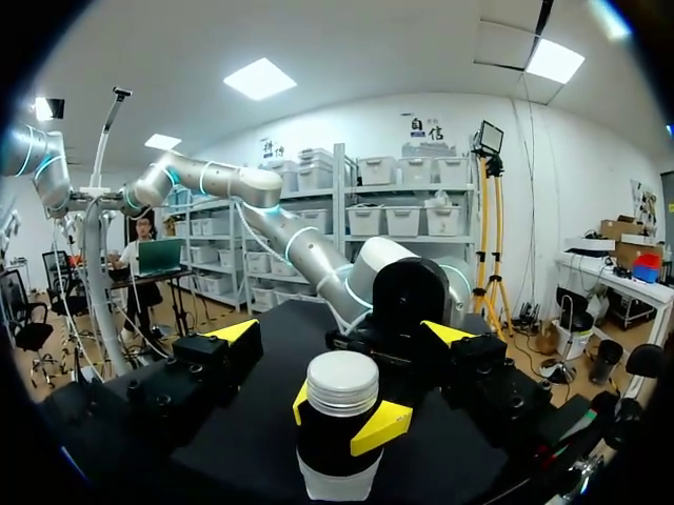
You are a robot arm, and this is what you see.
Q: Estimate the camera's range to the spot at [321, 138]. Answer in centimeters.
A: Estimated at 247.8 centimeters.
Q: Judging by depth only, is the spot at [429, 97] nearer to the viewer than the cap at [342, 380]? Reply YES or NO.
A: NO.
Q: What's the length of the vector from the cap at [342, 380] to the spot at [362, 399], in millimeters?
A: Around 15 millimeters.
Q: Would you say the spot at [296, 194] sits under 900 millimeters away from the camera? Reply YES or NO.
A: NO.
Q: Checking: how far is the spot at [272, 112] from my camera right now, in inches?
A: Roughly 98.2 inches.
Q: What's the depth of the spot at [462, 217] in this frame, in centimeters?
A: Close to 169.0 centimeters.
